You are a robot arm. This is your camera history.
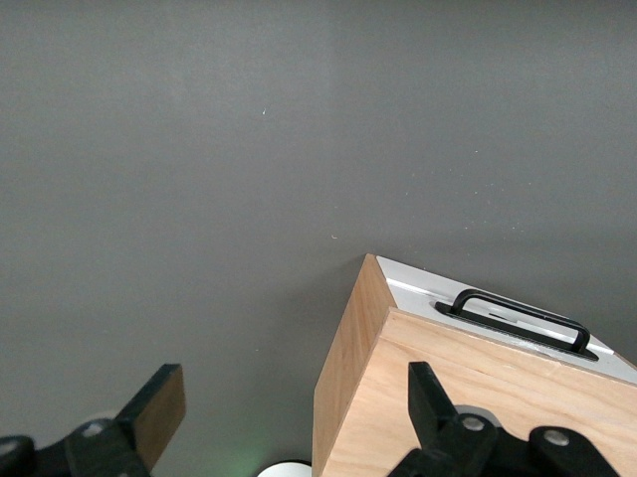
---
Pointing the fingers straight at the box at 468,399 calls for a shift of 0.164 m to the right and 0.123 m down.
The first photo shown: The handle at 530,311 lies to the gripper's right.
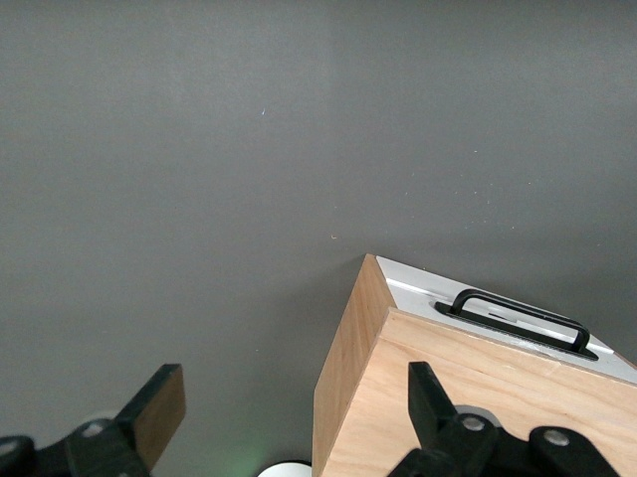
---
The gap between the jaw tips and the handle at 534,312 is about 0.365 m.
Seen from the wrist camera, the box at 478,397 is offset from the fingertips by 0.175 m to the right.
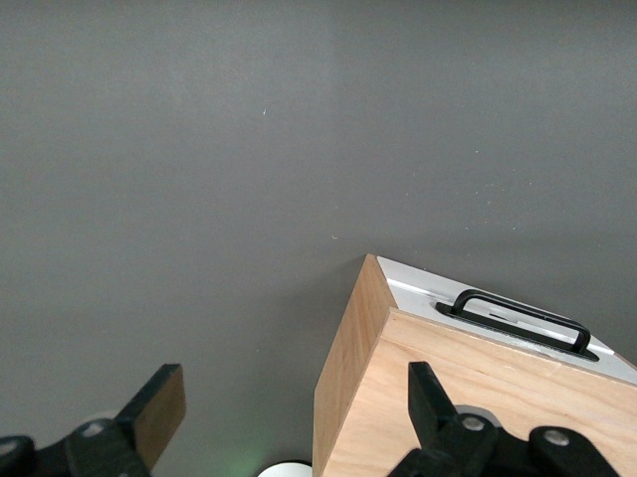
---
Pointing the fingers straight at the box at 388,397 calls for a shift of 0.081 m to the right and 0.122 m down.
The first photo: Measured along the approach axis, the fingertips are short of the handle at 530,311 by 0.262 m.
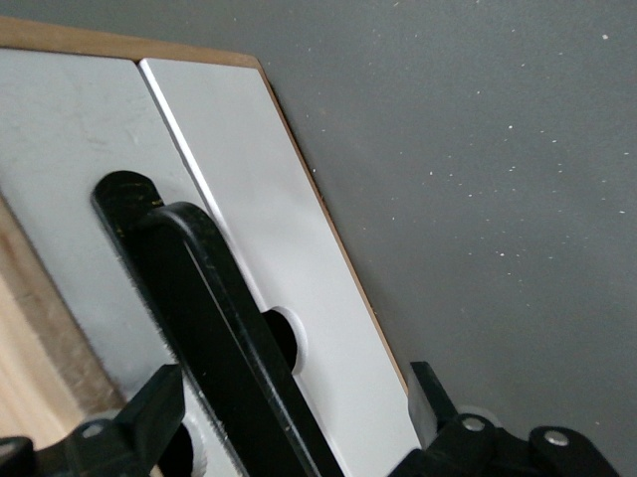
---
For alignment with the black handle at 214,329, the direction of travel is left.
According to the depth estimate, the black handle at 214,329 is 0.158 m from the camera.
